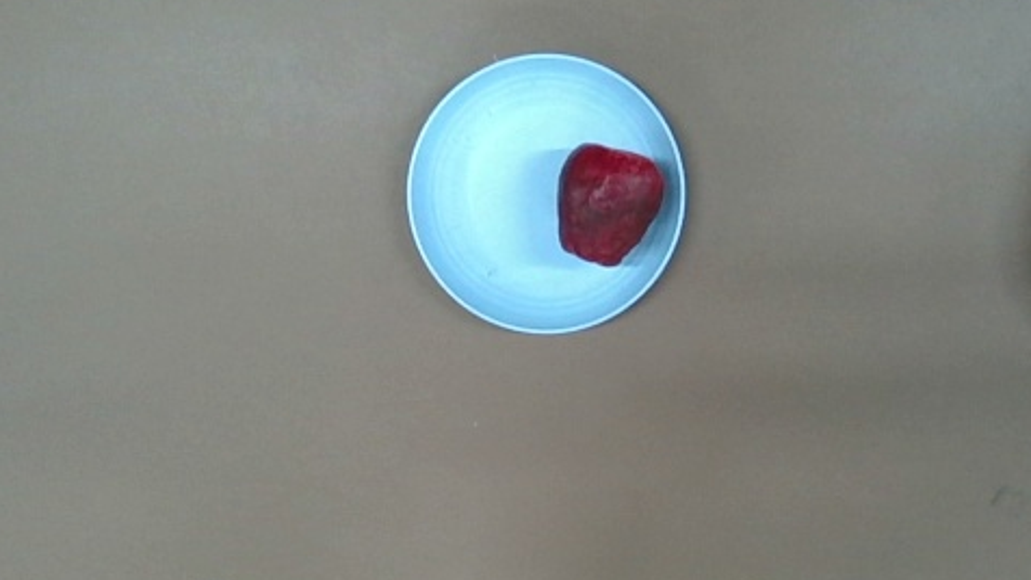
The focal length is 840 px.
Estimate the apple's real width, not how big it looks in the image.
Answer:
2.7 inches
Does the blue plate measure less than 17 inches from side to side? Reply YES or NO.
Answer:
YES
